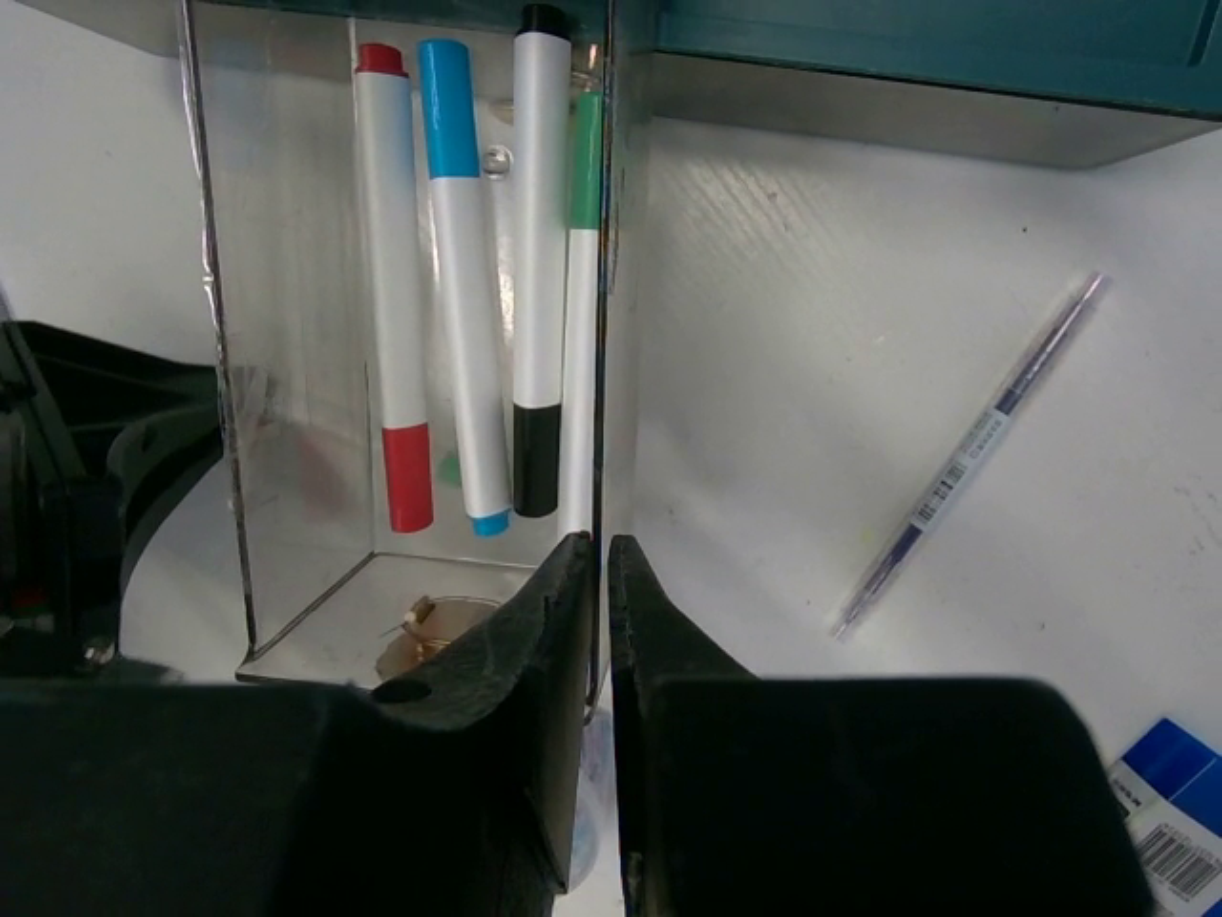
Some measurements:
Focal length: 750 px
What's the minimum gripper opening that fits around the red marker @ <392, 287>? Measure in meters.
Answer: 0.012 m
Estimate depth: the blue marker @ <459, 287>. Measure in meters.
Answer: 0.186 m
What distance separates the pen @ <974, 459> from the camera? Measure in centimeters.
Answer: 26.5 cm
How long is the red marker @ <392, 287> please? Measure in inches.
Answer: 4.6 in
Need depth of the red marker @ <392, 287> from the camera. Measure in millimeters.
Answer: 189 mm
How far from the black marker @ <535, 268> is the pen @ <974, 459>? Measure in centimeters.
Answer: 17.4 cm
